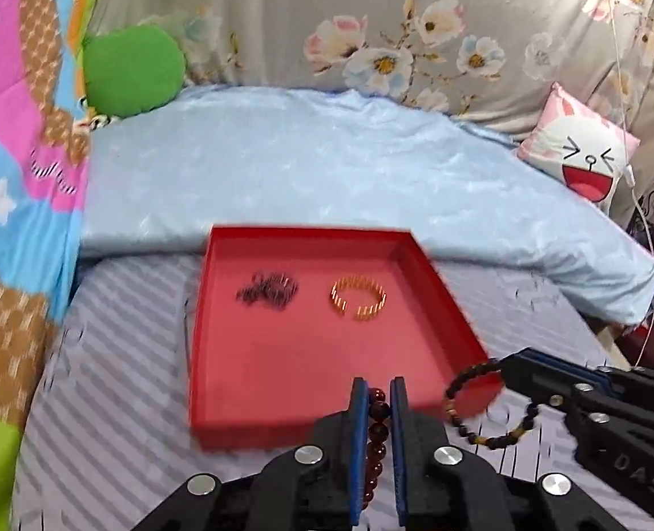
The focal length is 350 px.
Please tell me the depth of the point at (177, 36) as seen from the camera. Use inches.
32.4 in
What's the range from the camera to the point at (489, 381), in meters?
0.253 m
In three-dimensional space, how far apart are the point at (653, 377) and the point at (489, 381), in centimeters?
15.4 cm
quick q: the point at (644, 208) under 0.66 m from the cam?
Nope
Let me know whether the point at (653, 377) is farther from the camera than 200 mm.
Nope
